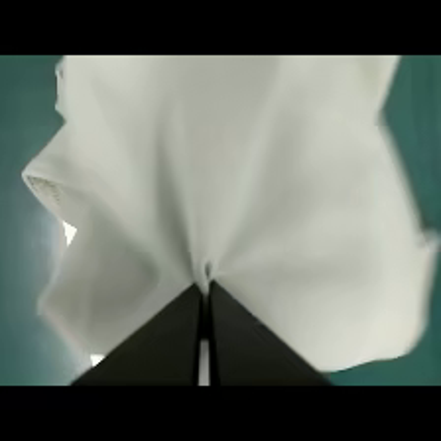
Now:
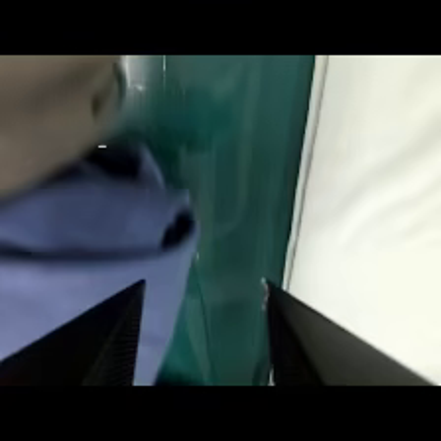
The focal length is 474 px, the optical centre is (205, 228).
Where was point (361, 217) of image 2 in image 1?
out of view
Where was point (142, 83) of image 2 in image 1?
out of view
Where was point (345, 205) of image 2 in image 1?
out of view
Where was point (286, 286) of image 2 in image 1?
out of view
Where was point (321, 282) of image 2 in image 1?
out of view
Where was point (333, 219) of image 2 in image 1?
out of view
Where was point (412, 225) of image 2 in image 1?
out of view
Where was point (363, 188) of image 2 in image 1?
out of view
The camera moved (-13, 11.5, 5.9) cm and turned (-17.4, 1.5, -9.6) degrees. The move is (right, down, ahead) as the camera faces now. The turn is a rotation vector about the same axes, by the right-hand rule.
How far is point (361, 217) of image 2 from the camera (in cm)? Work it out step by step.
Same point in image 1: out of view, so can't triangulate
Depth by eye ~ 31.7 cm
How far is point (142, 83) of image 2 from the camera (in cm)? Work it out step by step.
Same point in image 1: out of view, so can't triangulate
Depth by eye ~ 27.2 cm
